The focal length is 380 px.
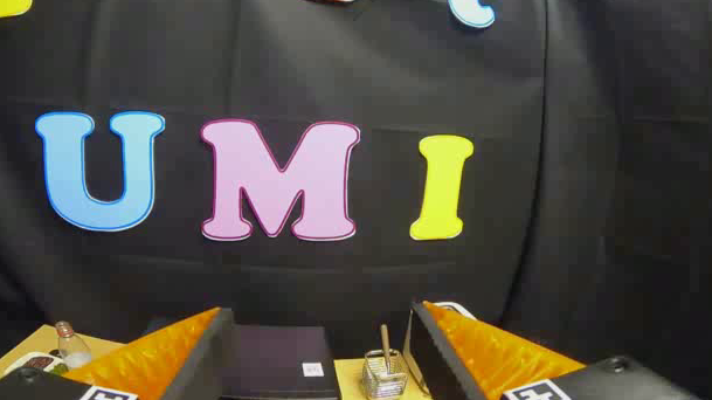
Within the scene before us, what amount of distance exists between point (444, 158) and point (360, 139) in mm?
235

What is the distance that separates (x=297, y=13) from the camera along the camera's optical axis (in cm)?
81.5

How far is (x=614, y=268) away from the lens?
918 millimetres

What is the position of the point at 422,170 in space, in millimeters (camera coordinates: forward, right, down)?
(955, 169, -83)

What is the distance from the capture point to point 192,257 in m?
0.826

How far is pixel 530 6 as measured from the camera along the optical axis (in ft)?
3.433

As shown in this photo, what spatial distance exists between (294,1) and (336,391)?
935 mm

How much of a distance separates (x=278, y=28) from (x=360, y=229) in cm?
58.9

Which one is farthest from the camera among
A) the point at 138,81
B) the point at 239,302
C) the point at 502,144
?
the point at 502,144

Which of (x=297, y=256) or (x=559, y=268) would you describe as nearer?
(x=297, y=256)

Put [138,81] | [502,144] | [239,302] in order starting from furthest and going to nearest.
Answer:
[502,144] → [239,302] → [138,81]

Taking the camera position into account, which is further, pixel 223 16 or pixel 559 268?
pixel 559 268

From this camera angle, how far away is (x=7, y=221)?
0.672 meters

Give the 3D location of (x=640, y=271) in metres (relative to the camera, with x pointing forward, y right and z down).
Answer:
(0.838, 0.793, 0.265)

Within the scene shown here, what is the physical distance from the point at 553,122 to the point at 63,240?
144.8cm

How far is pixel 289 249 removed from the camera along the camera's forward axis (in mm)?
884

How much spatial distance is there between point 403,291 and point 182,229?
0.580 meters

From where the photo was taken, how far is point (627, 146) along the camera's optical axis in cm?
90.0

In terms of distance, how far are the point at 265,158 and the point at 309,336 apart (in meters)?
0.447

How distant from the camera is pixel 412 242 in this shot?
971 mm

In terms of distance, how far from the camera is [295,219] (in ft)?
2.876

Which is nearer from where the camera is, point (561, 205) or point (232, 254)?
point (232, 254)

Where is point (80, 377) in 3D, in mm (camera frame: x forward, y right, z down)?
(79, -77, 64)
